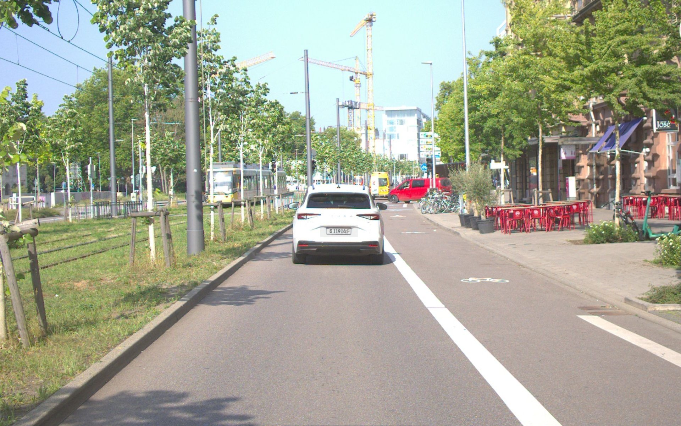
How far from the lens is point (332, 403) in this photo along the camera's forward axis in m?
8.54

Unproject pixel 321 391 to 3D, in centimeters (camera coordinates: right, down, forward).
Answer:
(-12, 135, 904)

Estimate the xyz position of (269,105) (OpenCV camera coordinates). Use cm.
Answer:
(-285, -422, 5042)

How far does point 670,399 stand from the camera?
8958mm

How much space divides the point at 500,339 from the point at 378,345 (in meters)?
1.43

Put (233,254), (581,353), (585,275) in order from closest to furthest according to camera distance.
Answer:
(581,353) < (585,275) < (233,254)

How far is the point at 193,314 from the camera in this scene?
14.3 meters

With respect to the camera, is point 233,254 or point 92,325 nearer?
point 92,325

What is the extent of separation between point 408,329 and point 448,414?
5029mm

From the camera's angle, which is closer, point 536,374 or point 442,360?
point 536,374

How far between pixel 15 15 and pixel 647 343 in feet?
22.4

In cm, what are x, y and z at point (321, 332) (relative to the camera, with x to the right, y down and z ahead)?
(-18, 129, 1286)

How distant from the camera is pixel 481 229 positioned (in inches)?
1465

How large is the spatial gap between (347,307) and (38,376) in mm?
6669

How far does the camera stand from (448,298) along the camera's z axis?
17030mm

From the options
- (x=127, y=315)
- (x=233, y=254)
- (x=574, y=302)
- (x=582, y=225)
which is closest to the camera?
(x=127, y=315)

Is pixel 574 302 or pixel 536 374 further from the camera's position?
pixel 574 302

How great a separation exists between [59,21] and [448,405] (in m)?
5.43

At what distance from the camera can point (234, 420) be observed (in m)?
7.89

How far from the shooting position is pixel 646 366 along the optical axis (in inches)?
413

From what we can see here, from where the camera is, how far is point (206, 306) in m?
15.2

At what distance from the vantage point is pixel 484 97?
4998cm

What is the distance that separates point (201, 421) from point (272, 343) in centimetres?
393
